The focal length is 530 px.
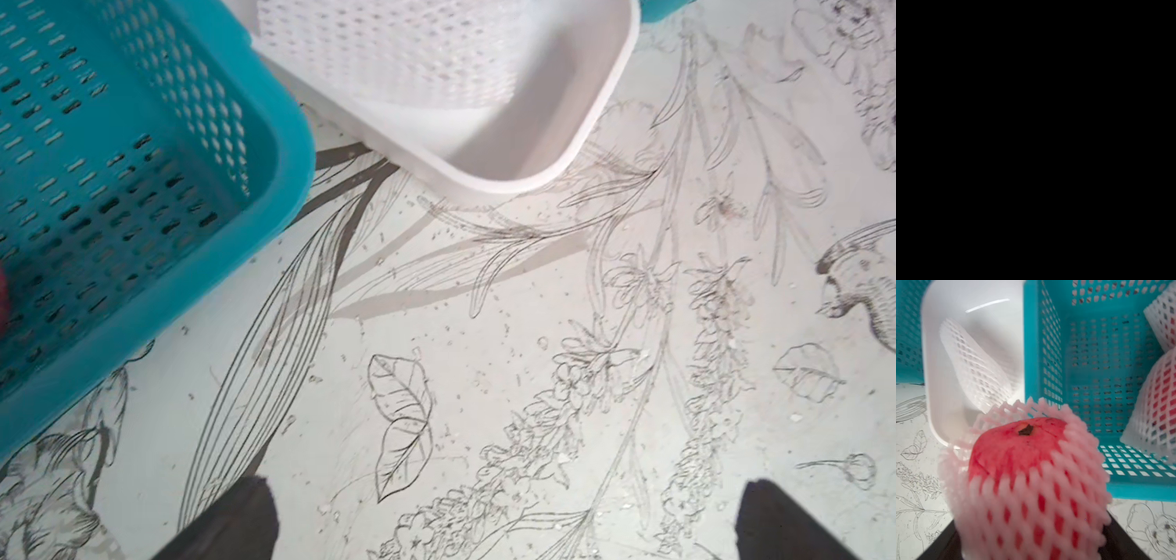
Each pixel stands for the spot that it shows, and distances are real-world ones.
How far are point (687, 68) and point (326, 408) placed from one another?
1.004ft

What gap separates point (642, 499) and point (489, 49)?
24.6 centimetres

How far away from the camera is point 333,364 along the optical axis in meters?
0.29

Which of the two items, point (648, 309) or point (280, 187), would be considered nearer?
point (280, 187)

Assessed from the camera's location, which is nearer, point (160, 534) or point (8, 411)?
point (8, 411)

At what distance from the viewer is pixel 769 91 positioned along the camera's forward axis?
1.114 ft

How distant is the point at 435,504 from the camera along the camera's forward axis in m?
0.28

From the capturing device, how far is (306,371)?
0.29 m

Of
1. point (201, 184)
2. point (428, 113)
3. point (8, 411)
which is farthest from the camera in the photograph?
point (428, 113)

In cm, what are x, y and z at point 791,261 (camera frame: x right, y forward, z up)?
(22.6, 32.1, 1.2)

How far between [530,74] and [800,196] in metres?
0.20

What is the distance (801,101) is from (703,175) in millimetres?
105

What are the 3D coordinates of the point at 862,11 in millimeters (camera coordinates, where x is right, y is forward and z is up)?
(331, 360, 200)

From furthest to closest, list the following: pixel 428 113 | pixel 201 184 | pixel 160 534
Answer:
1. pixel 428 113
2. pixel 201 184
3. pixel 160 534

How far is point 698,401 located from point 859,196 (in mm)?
190

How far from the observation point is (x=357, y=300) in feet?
0.96

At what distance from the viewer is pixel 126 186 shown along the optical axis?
288 mm

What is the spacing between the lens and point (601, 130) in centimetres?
32.3

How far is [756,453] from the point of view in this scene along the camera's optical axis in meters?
0.30

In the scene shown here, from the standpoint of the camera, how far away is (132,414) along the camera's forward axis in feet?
0.91

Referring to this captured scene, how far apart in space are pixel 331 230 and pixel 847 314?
1.075 ft

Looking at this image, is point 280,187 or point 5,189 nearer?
point 280,187

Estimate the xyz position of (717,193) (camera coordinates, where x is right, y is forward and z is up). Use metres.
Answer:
(0.178, 0.324, 0.053)
